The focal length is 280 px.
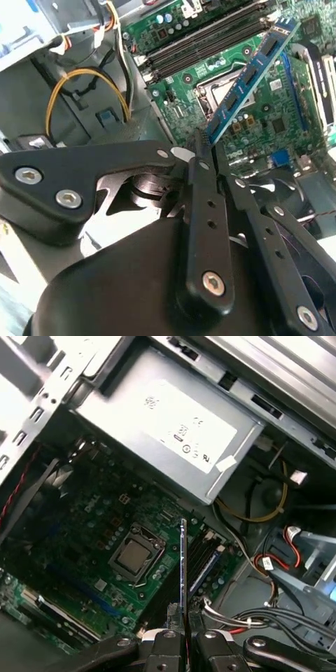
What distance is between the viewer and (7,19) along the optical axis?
17.0 centimetres

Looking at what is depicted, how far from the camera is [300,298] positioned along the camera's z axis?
71 mm

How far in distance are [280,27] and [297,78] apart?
167 mm

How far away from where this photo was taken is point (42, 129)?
299mm

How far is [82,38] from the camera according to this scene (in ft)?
1.054

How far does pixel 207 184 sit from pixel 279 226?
34 mm

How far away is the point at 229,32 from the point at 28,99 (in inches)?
8.94

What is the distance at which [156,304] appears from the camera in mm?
63

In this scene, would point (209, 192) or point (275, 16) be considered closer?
point (209, 192)

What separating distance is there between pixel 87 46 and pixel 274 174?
0.270 metres

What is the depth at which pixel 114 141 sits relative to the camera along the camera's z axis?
30.7 cm

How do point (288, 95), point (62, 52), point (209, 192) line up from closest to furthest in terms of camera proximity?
1. point (209, 192)
2. point (62, 52)
3. point (288, 95)

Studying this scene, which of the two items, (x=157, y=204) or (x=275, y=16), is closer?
(x=157, y=204)

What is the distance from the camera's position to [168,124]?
0.370 m

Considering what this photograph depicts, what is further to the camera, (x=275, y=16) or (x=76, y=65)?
(x=76, y=65)

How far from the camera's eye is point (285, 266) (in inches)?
3.16

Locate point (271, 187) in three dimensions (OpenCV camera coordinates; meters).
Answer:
(0.120, 0.022, 0.313)

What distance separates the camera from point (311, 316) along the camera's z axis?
6.7 cm

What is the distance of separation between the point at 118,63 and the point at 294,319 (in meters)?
0.331

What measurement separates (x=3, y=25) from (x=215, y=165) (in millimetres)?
153

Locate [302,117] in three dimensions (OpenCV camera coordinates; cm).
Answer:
(16.6, -6.2, 33.1)

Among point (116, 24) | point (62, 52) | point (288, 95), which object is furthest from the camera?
point (288, 95)

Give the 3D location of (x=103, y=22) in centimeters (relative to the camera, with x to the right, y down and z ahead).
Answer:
(-5.8, -13.3, 25.4)
